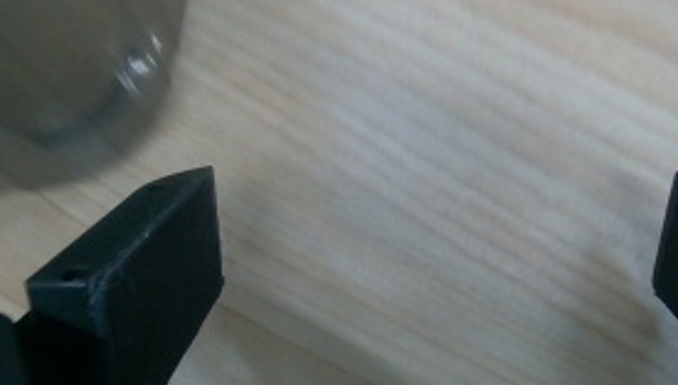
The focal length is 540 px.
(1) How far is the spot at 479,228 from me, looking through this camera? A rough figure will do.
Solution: approximately 0.11 metres
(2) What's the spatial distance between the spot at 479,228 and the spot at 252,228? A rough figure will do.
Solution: approximately 0.05 metres
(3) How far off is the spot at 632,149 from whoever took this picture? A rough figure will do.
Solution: approximately 0.11 metres
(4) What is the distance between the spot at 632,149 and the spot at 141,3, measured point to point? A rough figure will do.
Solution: approximately 0.13 metres
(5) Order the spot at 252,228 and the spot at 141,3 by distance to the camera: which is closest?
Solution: the spot at 252,228
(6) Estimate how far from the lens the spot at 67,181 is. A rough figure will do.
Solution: approximately 0.12 metres
